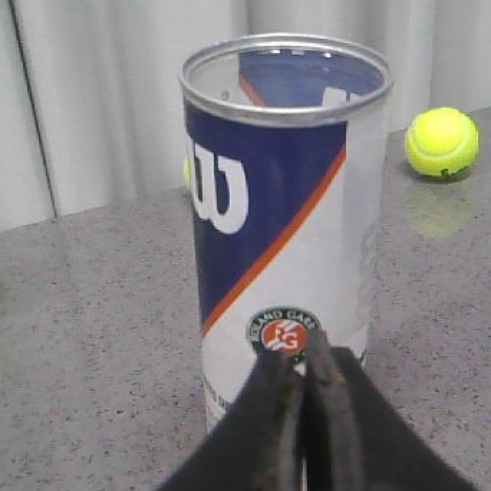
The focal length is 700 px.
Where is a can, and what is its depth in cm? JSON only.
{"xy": [320, 91], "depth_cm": 27.2}
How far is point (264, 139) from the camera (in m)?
0.23
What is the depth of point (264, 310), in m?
0.27
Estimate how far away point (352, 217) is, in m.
0.26
